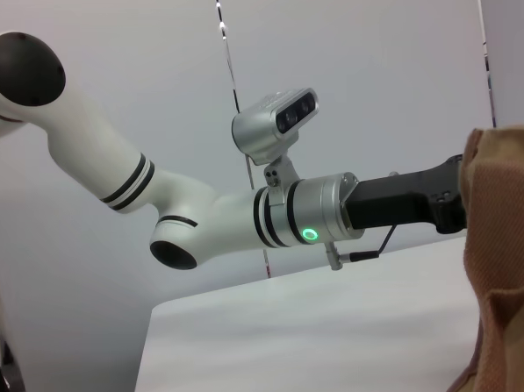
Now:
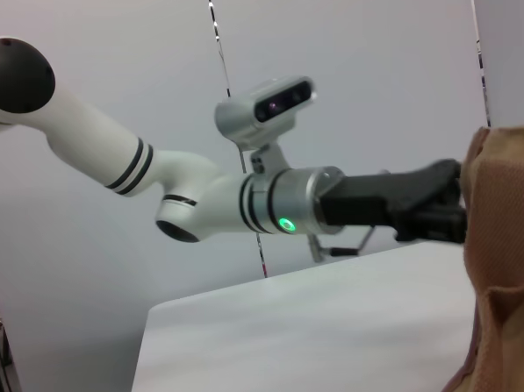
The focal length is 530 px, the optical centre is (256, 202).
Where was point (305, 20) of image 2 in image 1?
[311, 21]
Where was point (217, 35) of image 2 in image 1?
[224, 35]
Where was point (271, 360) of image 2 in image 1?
[275, 363]
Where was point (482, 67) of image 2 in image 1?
[488, 70]
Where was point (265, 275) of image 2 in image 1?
[269, 275]
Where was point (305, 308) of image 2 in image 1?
[309, 310]
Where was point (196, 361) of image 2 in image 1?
[199, 363]
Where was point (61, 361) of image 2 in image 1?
[64, 361]
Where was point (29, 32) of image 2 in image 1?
[34, 32]
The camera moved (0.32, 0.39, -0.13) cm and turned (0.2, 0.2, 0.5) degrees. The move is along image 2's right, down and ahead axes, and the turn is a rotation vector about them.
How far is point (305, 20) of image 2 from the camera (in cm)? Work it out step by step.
In image 1: (311, 21)
Lens distortion: small
Without the rotation = (311, 21) rotated by (-0.2, -0.2, -0.5) degrees = (307, 23)
Parallax in y = 23 - 20 = 3 px, too small to triangulate
Estimated depth ≈ 82.1 cm
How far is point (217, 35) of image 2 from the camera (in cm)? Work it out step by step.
In image 1: (224, 35)
Lens distortion: small
Without the rotation = (224, 35) rotated by (-0.2, -0.2, -0.5) degrees = (221, 37)
Parallax in x = 221 - 217 = 4 px, too small to triangulate
Estimated depth ≈ 81.0 cm
